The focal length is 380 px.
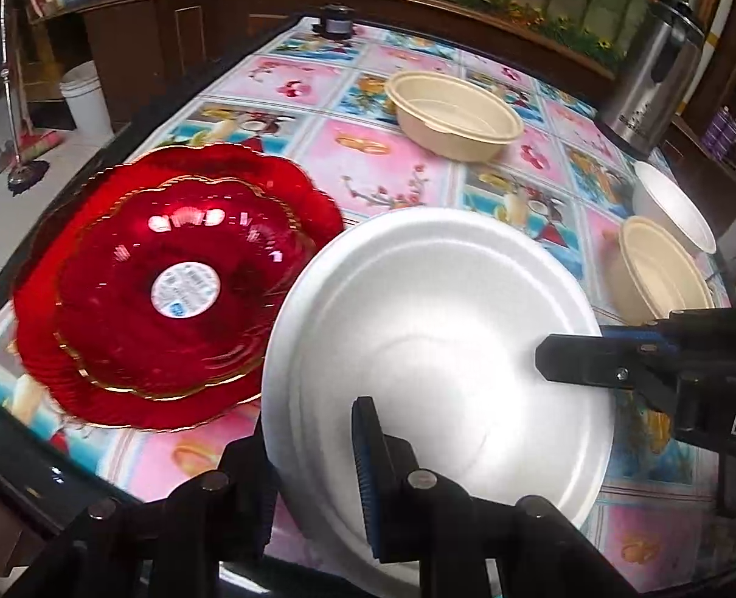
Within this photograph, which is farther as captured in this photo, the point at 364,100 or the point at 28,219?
the point at 28,219

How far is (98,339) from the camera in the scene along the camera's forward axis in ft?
0.569

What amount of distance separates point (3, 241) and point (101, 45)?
970mm

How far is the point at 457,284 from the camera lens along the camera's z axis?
148 millimetres

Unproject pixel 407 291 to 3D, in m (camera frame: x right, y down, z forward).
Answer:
(0.015, -0.003, 0.142)

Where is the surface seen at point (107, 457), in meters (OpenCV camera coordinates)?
(-0.139, 0.087, 0.153)

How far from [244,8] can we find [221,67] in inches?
42.26

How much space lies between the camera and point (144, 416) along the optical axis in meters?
0.137

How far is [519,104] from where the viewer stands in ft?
1.604

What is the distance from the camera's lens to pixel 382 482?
3.17 inches

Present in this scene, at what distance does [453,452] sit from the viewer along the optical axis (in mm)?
144

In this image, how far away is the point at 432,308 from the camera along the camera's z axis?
151mm

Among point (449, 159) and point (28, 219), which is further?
point (28, 219)

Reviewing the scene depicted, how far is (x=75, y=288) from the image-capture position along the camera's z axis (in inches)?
7.05

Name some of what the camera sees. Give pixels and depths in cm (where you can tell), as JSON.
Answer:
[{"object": "white bowl", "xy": [675, 205]}, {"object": "steel kettle", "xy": [651, 77]}, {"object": "white bucket", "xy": [85, 101], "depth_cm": 125.0}, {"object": "bright patterned cloth", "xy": [383, 156], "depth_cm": 33.5}, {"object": "white foam plate", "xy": [444, 339], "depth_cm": 15.7}]

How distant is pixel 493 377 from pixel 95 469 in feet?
0.694

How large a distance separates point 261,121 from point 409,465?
0.360m

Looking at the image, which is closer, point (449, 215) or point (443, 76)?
point (449, 215)
